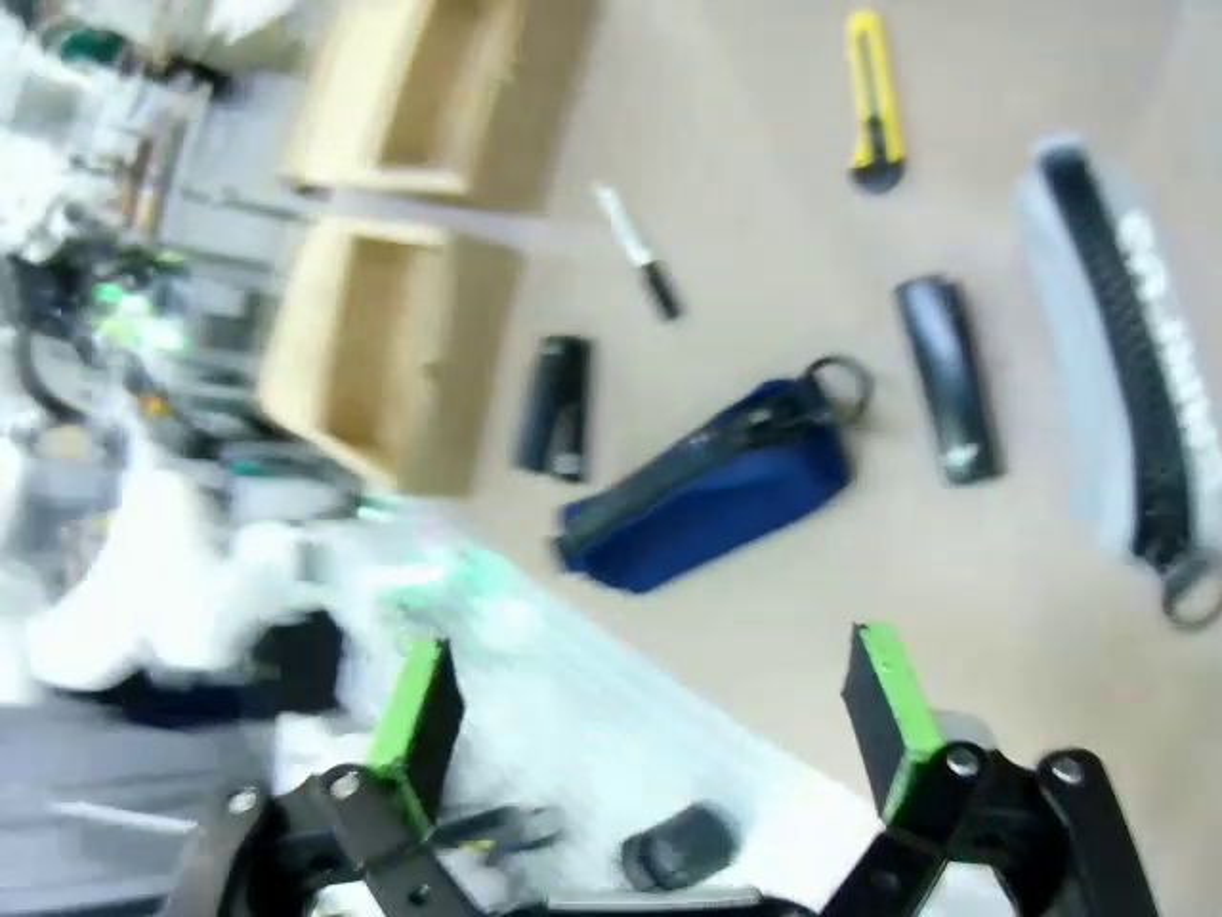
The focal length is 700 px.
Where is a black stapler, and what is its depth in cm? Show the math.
Position in the image: (560, 407)
Opposite edges: (526, 406), (589, 409)
Size in pixels = sqrt((589 - 526)**2 + (409 - 406)**2) = 63 px
Physical size ~ 5.3 cm
Depth = focal length * physical size / size in pixels = 700 * 5.3 / 63 = 58.9 cm
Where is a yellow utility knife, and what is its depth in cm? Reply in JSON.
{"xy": [871, 96], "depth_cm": 40.3}
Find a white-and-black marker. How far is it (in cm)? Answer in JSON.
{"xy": [636, 255], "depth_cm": 53.5}
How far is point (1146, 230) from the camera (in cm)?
29.4
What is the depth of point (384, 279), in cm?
71.9
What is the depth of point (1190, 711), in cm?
27.0
